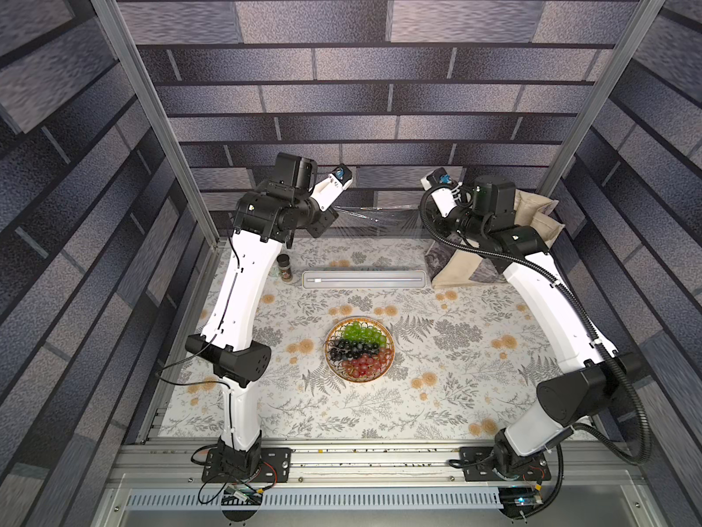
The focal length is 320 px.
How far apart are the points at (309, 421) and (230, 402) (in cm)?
30.6
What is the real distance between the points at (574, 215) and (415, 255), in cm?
50.0
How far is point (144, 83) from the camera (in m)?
0.81
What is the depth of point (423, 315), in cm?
101.6
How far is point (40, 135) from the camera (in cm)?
56.0
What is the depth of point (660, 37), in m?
0.69
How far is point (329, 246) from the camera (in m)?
1.22
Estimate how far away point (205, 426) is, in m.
0.81
